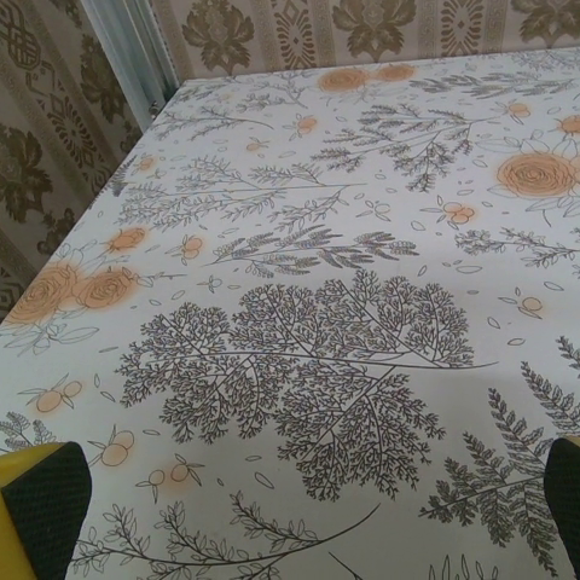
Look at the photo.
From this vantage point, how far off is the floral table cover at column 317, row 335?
Roughly 20.9 cm from the viewpoint.
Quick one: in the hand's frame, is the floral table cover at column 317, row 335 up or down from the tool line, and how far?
Move 3.7 cm down.
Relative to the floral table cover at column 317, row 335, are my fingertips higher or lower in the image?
In the image, the fingertips appear lower than the floral table cover at column 317, row 335.
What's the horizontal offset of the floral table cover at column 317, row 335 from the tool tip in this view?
That's 0.3 cm right.
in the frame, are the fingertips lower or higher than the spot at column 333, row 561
The fingertips are higher in the frame.
